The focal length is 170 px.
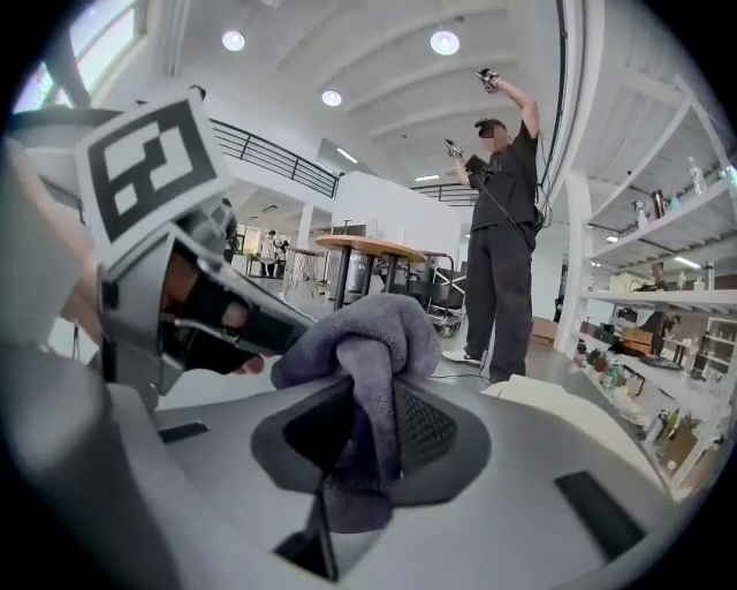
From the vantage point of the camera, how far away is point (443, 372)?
970mm

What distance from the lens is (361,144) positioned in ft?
17.068

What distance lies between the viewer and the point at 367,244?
117.9 centimetres

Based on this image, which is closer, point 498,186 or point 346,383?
point 346,383

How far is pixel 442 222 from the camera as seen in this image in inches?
126.87

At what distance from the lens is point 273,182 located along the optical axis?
3828mm

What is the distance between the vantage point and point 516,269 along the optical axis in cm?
73.0

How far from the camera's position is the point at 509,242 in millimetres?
756

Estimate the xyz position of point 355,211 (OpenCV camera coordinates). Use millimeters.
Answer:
(-399, -2108, 4486)

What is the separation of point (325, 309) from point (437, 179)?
753.0 cm

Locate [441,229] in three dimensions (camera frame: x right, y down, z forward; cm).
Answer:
(142.7, -118.0, 323.0)

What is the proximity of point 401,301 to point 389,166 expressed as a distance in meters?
8.153

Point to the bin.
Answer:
(544,400)

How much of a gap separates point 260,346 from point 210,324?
0.130ft

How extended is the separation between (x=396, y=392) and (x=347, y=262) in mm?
1386

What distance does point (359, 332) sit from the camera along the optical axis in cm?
10.0

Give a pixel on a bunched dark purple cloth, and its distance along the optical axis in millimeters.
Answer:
[359,345], 98 millimeters

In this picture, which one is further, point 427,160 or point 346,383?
point 427,160
